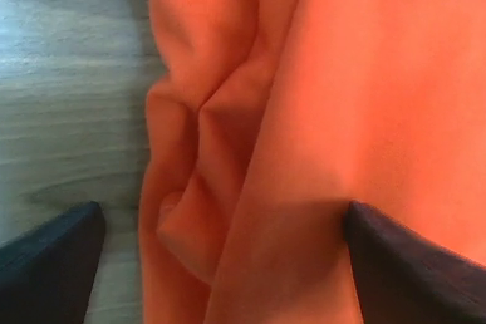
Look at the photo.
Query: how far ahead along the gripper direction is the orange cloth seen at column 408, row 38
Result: The orange cloth seen at column 408, row 38 is 3.9 cm ahead.
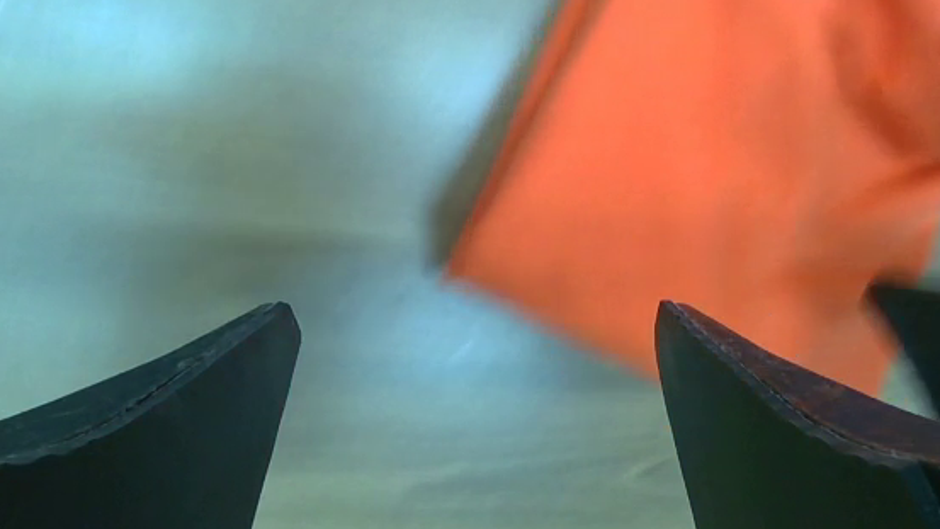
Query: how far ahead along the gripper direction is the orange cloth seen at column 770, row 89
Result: The orange cloth seen at column 770, row 89 is 12.2 cm ahead.
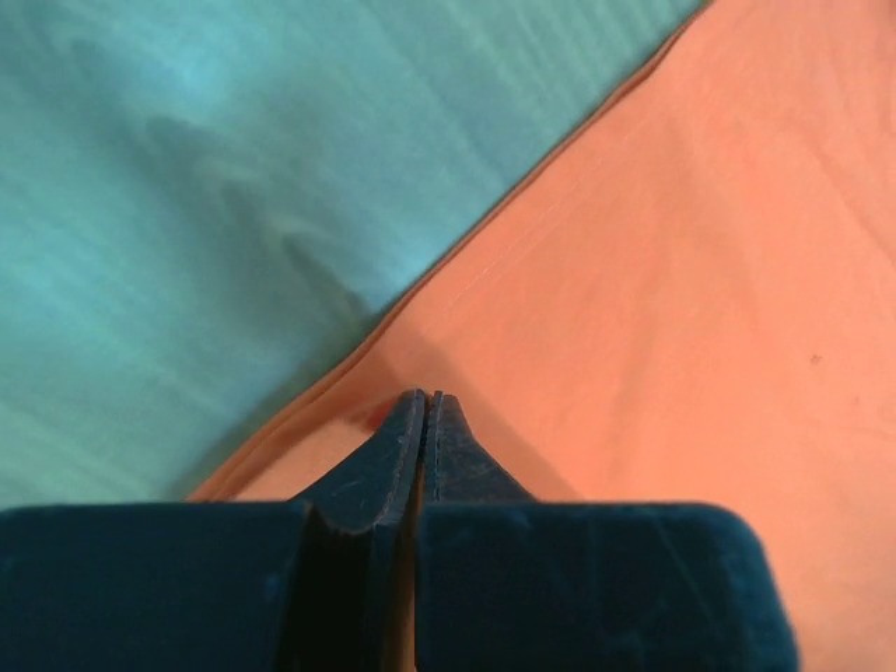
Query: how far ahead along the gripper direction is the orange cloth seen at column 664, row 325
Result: The orange cloth seen at column 664, row 325 is 6.2 cm ahead.
